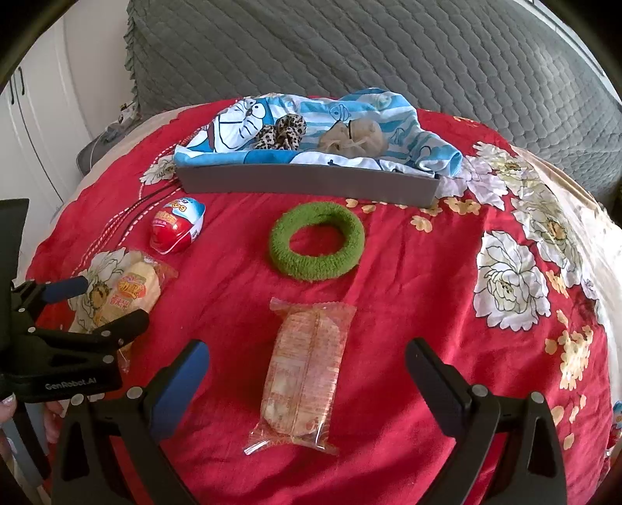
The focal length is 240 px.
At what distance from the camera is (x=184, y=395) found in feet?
0.254

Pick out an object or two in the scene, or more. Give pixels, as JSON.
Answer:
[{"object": "clear-wrapped biscuit pack", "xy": [305, 372]}]

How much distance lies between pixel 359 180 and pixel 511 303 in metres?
0.183

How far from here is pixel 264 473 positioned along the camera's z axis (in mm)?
103

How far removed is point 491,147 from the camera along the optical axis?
29.7 centimetres

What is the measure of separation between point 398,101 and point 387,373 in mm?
380

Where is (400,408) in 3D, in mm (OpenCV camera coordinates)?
(54, 80, 116)

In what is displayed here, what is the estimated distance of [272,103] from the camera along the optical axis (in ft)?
1.120

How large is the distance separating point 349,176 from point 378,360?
16.8 cm

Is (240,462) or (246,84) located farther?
(246,84)

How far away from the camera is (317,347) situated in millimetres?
132

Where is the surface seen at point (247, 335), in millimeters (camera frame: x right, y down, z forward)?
(-42, 44, 157)

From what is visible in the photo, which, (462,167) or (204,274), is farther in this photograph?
(462,167)

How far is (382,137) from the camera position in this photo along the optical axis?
23.0cm

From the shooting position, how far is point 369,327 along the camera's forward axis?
0.506 feet

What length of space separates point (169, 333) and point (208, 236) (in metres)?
0.101

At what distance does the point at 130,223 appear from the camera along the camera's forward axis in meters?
0.232

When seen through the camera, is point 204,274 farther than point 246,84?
No
